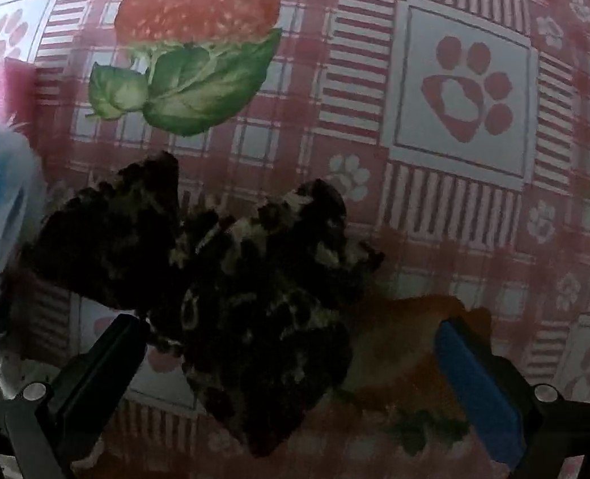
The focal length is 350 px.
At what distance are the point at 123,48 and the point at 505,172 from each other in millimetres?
175

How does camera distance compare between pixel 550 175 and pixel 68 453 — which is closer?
pixel 68 453

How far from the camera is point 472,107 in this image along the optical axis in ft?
0.408

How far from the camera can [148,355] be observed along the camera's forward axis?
0.140 metres

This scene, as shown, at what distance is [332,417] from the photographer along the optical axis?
14.1 centimetres

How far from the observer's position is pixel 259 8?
12.1 centimetres

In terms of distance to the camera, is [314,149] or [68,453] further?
[314,149]

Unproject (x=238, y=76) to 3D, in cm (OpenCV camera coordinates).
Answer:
(-2.2, -6.4, 12.5)

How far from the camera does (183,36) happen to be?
0.123 metres

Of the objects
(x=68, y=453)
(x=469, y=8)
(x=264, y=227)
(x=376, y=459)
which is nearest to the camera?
(x=68, y=453)

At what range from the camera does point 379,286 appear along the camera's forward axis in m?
0.134

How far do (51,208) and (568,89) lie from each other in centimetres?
25.4

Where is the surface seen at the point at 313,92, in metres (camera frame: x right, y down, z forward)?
(0.007, -0.056, 0.126)

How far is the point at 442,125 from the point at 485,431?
111mm

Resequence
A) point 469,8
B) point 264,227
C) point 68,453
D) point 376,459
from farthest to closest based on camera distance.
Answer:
point 376,459, point 469,8, point 264,227, point 68,453

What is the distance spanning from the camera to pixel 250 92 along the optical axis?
12.6 centimetres

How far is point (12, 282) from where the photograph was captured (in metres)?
0.139

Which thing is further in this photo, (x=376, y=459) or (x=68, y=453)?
(x=376, y=459)

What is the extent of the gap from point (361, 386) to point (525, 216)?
0.338 ft

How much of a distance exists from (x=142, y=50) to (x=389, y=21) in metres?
0.106

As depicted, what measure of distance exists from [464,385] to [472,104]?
10.8 cm

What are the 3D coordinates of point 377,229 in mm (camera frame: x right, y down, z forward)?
(32, -4, 132)

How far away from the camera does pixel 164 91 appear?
0.126 meters
